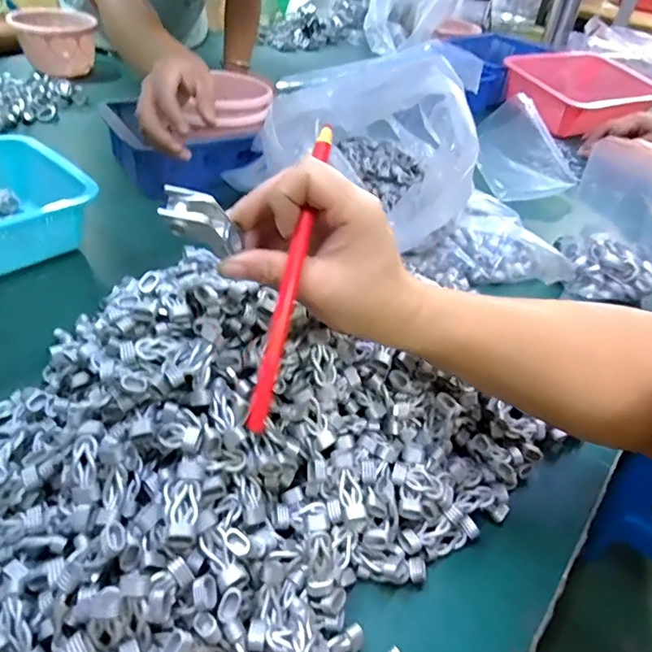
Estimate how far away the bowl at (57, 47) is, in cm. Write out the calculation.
Edge pixels: (6, 22), (97, 22)
Real size across the view: about 17.1 cm
Apparent size = 97 - 6 = 91 px
Focal length: about 510 px
Depth = focal length * real size / apparent size = 510 * 17.1 / 91 = 95.8 cm
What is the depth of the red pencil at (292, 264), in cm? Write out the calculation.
Edge pixels: (327, 126), (253, 432)
Real size across the view: about 16.7 cm
Apparent size = sqrt((327 - 253)^2 + (432 - 126)^2) = 315 px
Depth = focal length * real size / apparent size = 510 * 16.7 / 315 = 27.0 cm
